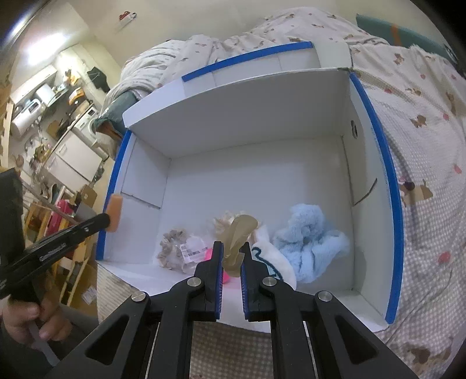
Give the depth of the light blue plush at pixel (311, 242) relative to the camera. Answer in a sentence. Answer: The depth of the light blue plush at pixel (311, 242) is 16.7 cm.
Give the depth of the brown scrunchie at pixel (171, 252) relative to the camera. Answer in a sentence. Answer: The depth of the brown scrunchie at pixel (171, 252) is 27.3 cm.
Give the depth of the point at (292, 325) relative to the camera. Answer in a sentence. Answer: The depth of the point at (292, 325) is 5.0 cm.
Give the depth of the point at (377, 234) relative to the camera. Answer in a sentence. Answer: The depth of the point at (377, 234) is 11.1 cm.
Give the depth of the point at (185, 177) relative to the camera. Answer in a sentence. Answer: The depth of the point at (185, 177) is 31.9 cm.
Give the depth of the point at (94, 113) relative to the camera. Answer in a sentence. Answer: The depth of the point at (94, 113) is 200.0 cm.
